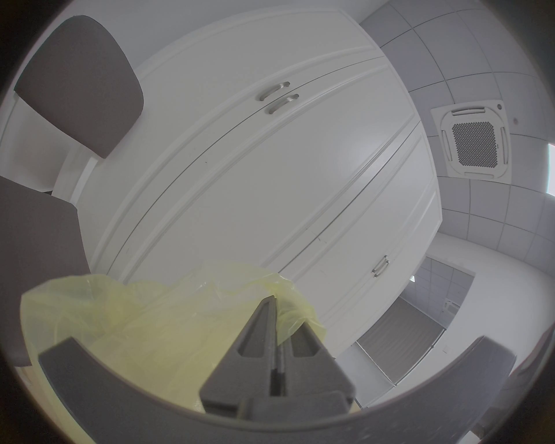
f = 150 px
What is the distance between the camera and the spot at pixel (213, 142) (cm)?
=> Roughly 33.0 cm
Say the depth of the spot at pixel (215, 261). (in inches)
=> Roughly 15.8 in
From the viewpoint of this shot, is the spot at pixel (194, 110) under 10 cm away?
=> No
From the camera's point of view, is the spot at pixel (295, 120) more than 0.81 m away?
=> No
